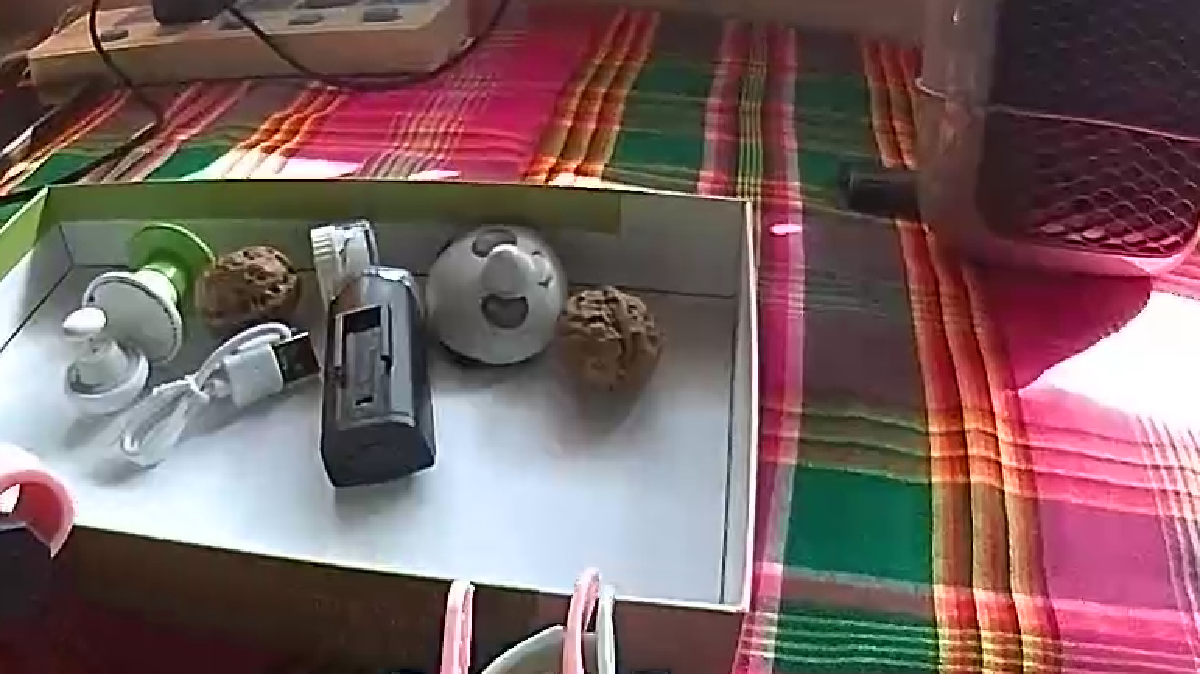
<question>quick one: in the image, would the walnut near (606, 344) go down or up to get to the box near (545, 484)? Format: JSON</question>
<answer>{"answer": "down"}</answer>
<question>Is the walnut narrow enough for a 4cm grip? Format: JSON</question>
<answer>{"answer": true}</answer>
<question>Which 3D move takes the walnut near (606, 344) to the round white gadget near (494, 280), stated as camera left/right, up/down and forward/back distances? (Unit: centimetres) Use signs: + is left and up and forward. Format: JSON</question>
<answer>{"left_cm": 2.9, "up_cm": 2.0, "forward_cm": 1.9}</answer>
